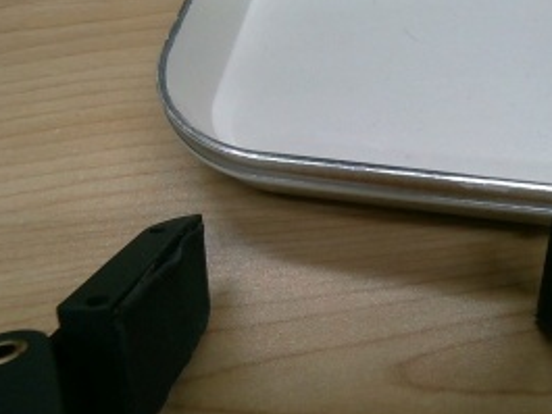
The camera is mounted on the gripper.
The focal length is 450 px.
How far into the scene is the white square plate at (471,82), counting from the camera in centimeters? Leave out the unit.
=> 12.4
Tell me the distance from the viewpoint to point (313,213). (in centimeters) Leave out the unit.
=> 11.6
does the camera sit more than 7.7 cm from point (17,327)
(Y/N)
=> Y
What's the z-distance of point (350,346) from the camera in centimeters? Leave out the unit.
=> 9.8
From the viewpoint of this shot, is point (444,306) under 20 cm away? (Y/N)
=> Y
